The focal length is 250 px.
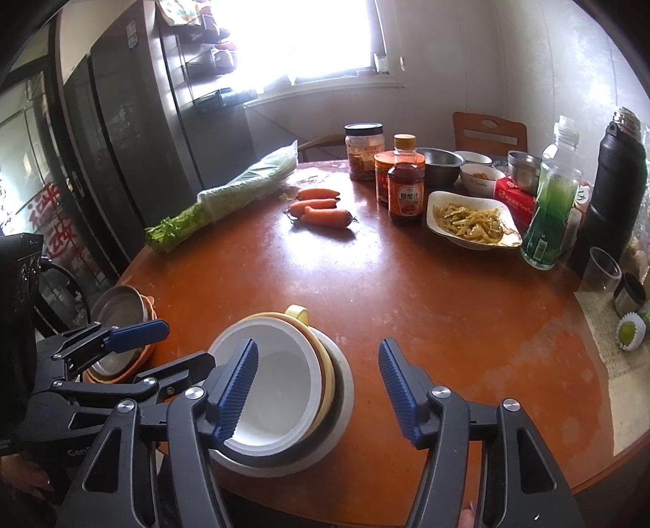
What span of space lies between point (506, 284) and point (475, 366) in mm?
145

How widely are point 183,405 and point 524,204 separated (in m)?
0.508

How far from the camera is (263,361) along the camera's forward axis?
0.215m

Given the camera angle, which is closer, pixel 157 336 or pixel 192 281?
pixel 157 336

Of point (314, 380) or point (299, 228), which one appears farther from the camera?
point (299, 228)

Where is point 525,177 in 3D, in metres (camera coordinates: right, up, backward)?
(0.361, 0.177, -0.305)

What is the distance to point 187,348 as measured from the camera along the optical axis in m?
0.284

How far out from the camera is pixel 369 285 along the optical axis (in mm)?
321

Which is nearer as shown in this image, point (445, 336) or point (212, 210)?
point (445, 336)

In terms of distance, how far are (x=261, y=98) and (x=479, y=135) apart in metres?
1.224

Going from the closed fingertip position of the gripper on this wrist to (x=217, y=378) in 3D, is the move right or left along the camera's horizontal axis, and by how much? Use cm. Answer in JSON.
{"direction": "left", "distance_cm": 4.2}

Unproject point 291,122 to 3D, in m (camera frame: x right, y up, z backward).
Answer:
(-0.169, 0.909, -1.255)

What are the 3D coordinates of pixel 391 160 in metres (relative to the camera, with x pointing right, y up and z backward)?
(0.132, 0.219, -0.417)

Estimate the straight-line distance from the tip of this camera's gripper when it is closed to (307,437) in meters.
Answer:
0.087

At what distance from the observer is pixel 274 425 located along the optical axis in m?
0.186

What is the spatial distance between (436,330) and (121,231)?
1.794 meters

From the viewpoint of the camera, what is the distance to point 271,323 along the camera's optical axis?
192 millimetres

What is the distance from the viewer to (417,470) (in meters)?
0.151

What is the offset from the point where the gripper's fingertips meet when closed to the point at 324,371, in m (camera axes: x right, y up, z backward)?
(0.002, -0.027, -0.034)

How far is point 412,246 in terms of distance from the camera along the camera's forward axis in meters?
0.368

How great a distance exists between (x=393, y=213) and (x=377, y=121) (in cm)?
109.0

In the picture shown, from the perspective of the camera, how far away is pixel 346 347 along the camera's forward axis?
0.259m

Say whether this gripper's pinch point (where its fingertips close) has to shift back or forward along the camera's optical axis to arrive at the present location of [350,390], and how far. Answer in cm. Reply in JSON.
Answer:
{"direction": "forward", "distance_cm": 5.0}

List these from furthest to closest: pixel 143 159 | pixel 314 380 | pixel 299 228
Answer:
pixel 143 159
pixel 299 228
pixel 314 380

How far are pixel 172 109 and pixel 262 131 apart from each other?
0.674 meters

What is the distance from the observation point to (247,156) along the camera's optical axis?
4.311ft

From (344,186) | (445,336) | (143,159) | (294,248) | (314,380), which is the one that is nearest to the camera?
(314,380)
